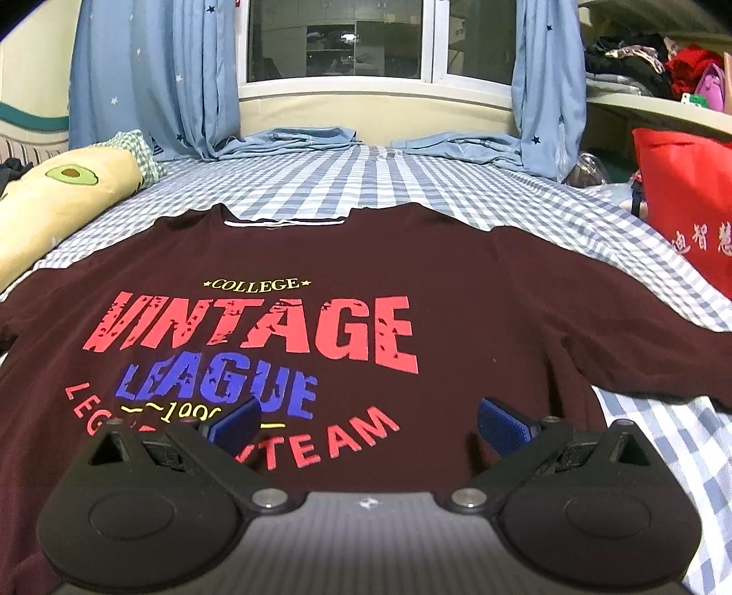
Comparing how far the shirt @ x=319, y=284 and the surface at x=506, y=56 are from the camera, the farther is the surface at x=506, y=56.
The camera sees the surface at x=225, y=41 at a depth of 867 millimeters.
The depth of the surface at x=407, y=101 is 1163 millimeters.
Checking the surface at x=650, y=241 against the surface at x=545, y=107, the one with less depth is the surface at x=650, y=241.
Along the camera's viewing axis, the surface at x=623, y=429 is 76 millimeters out.
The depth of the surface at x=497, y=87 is 1141 millimeters.
